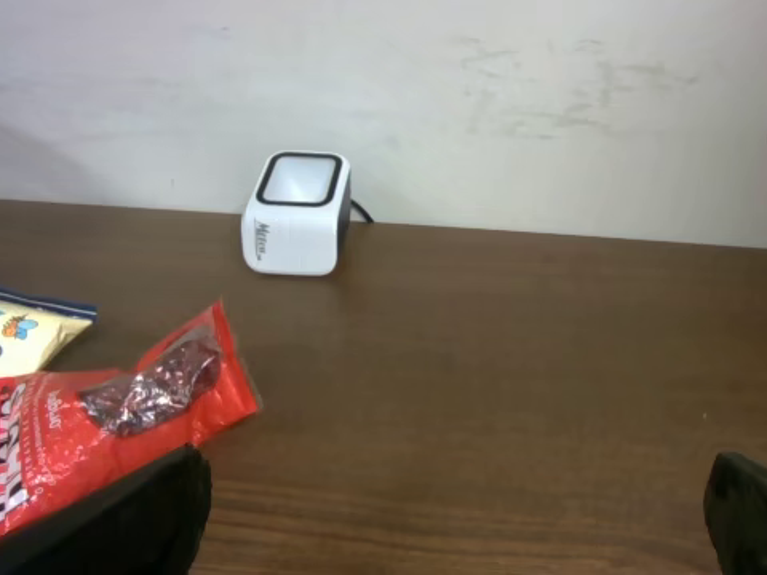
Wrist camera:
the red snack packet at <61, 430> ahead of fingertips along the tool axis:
0.141 m.
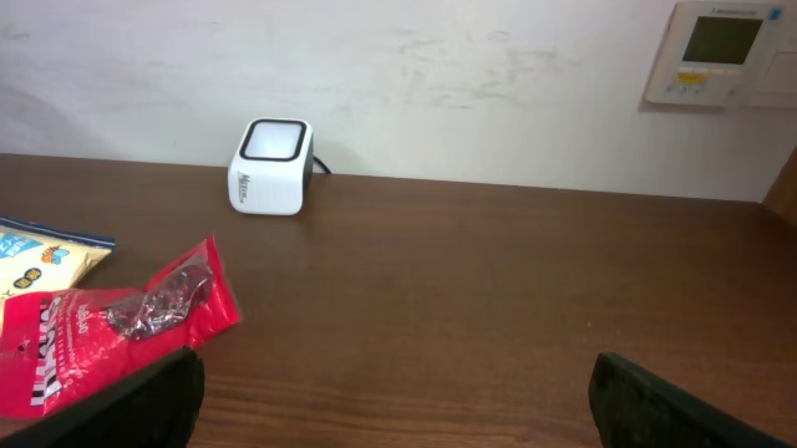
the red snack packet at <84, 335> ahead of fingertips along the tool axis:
0.141 m.
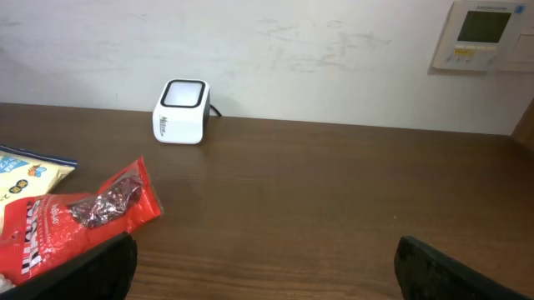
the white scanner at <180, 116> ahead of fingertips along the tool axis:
0.384 m.
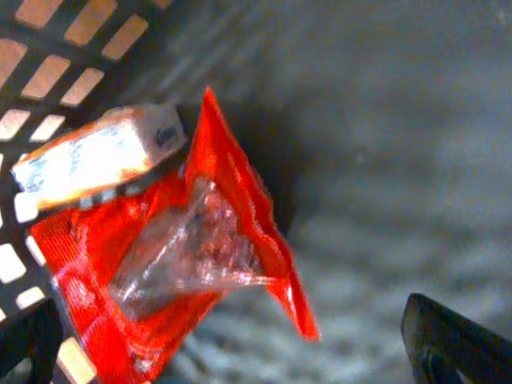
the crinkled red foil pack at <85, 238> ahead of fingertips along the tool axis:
0.085 m.
